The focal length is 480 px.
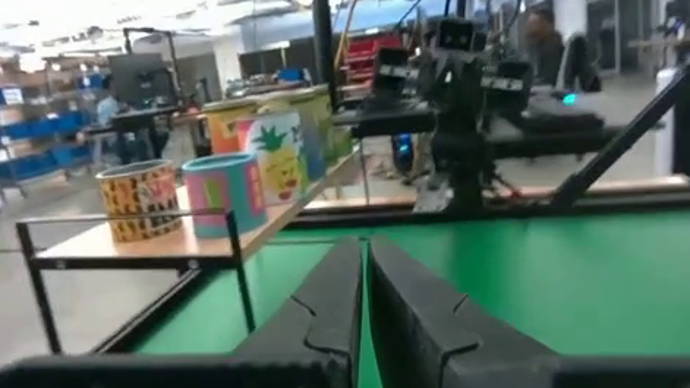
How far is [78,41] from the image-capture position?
474.2 cm

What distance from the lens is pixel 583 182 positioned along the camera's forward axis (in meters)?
0.71

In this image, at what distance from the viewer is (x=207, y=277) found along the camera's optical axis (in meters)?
0.68

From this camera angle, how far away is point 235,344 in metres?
0.50

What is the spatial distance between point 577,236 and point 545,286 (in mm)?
152

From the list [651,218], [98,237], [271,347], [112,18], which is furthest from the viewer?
[112,18]

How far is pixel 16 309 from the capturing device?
8.702ft

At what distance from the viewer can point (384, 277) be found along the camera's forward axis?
8.6cm

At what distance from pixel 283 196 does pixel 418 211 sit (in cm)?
37.5

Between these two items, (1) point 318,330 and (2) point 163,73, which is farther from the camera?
(2) point 163,73

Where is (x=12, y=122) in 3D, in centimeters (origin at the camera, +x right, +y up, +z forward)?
(-351.4, 75.6, 476.9)

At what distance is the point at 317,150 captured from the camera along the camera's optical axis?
0.52 meters

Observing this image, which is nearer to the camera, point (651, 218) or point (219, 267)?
point (219, 267)

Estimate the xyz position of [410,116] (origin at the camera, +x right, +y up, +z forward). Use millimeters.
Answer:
(152, 181, 1105)

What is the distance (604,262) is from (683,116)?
0.35 metres

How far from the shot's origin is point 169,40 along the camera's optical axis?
184.98 inches

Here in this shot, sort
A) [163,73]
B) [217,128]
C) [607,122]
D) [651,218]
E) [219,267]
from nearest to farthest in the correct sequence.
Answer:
[219,267] < [217,128] < [651,218] < [607,122] < [163,73]

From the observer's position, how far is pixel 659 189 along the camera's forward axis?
0.73 m

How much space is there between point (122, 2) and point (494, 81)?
5.11m

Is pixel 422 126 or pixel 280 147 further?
pixel 422 126

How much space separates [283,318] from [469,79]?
0.54m

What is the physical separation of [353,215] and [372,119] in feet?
1.28

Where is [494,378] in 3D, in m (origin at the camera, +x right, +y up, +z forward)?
(0.014, -0.018, 0.047)
